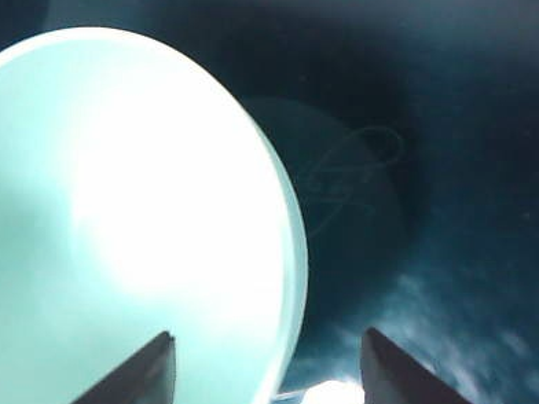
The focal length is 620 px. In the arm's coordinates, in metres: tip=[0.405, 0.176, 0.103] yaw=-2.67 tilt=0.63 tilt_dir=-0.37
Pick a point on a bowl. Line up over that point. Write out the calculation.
Bowl: pixel (77, 245)
Spot straight below the gripper: (291, 345)
Error right in the image ≈ -0.092 m
Error up in the image ≈ 0.021 m
Image right, in the arm's axes = (cos(yaw), sin(yaw)) = (cos(-2.67), sin(-2.67)) = (-0.891, -0.454)
Image up, in the arm's axes = (-sin(yaw), cos(yaw)) = (0.454, -0.891)
Move = error right * image right + error up * image up = -0.092 * (-0.891, -0.454) + 0.021 * (0.454, -0.891) = (0.092, 0.023) m
Goal = tip + move = (0.405, 0.176) + (0.092, 0.023) = (0.497, 0.199) m
Length of the move = sqrt(0.092^2 + 0.023^2) = 0.095 m
Lined up already (within 0.02 m)? 0.095 >= 0.02, so no
